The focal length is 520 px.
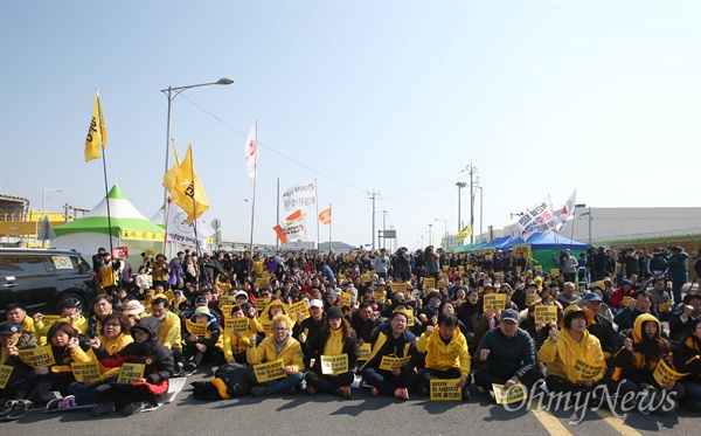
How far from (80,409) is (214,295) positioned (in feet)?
17.4

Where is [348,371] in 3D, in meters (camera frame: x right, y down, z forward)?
(-0.02, 1.93, 6.63)

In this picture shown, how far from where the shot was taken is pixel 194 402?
6.18m

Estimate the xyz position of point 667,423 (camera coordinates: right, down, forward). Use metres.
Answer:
(3.20, 2.07, 5.29)

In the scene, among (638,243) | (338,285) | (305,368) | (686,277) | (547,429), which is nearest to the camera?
(547,429)

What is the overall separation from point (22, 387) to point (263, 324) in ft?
11.9

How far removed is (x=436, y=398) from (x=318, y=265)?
722 inches

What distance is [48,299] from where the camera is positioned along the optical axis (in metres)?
11.4

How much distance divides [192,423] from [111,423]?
2.72 feet

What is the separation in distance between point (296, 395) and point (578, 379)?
334 cm

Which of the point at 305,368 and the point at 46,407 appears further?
the point at 305,368

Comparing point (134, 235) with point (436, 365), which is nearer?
point (436, 365)

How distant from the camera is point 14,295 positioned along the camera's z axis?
10.5m

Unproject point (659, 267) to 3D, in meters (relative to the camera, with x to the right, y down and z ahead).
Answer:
(8.93, 1.42, 15.15)

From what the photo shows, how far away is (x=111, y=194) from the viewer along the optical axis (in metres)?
23.5

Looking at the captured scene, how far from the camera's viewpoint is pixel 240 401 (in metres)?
6.21

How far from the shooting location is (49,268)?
38.1 feet

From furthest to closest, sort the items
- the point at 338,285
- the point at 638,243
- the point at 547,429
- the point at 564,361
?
1. the point at 638,243
2. the point at 338,285
3. the point at 564,361
4. the point at 547,429

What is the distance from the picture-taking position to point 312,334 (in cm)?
736

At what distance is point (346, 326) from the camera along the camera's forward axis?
7.05 metres

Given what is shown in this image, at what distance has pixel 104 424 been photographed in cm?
536

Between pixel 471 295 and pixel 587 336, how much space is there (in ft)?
11.7

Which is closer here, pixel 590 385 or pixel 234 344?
pixel 590 385
